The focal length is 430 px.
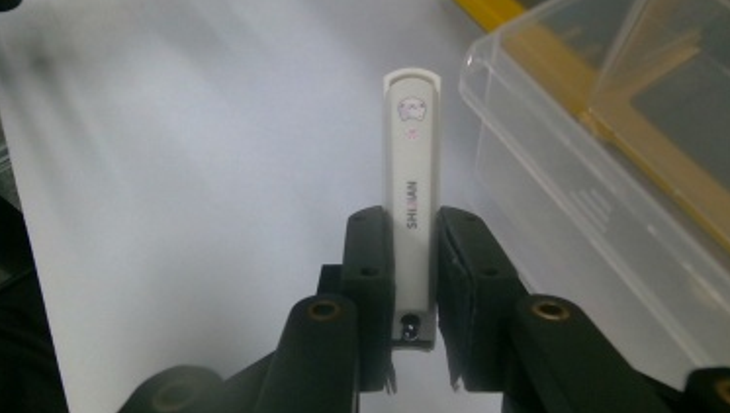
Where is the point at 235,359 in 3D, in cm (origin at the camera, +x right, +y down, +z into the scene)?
(-6.0, 7.1, 19.5)

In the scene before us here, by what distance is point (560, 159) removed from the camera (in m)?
0.112

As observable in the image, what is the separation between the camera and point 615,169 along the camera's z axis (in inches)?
4.10

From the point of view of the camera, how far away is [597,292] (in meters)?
0.166

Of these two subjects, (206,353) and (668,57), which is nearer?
(668,57)

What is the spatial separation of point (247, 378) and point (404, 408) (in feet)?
0.448

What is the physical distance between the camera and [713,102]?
16.6 cm

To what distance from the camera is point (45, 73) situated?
11.54 inches

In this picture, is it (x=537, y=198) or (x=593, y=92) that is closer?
(x=537, y=198)

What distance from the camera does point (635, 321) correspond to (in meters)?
0.146

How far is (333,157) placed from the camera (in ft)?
0.780

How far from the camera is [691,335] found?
0.094 meters

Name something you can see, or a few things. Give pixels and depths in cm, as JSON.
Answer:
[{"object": "slim white stick", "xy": [410, 179], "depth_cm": 9.2}]

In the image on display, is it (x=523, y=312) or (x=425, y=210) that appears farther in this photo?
(x=425, y=210)

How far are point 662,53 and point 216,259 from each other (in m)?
0.223

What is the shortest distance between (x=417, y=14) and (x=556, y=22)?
6.10 inches

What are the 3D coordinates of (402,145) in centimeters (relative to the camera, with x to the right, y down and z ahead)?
(0.8, -1.4, 9.6)

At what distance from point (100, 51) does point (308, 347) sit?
1.051 feet
